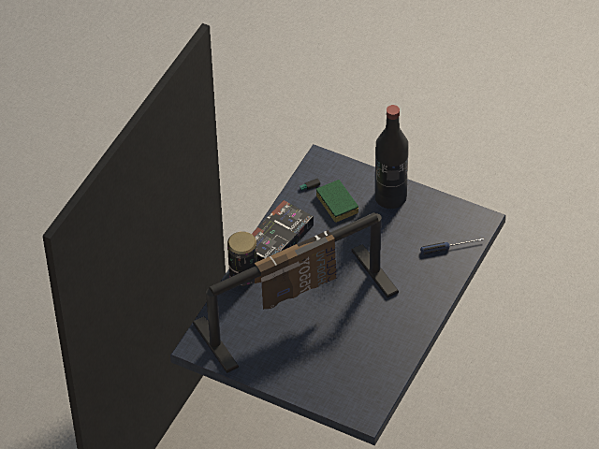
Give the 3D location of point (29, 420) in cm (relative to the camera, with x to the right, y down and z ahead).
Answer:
(-72.8, 52.9, 597.3)

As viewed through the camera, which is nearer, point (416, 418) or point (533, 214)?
point (416, 418)

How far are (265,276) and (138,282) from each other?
0.63m

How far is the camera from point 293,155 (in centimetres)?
657.2

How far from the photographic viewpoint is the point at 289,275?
16.006 feet

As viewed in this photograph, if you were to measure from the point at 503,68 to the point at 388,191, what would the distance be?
173.4cm

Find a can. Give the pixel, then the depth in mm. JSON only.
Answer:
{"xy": [241, 253], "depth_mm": 4967}

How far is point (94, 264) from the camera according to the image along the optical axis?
508.0 cm

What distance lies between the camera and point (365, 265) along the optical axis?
507.7cm

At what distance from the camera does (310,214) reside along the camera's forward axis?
16.884ft

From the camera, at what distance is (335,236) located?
4884 mm

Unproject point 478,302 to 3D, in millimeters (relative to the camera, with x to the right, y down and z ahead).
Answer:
(502, 219, 6208)

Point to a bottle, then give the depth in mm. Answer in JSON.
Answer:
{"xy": [391, 163], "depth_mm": 5077}

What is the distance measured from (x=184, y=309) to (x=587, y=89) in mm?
1657

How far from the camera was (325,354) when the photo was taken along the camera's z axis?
4.93m

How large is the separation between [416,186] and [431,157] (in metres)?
1.32

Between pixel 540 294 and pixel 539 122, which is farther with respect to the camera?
pixel 539 122

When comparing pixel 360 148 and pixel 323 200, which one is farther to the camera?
pixel 360 148

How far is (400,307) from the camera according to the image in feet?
16.45
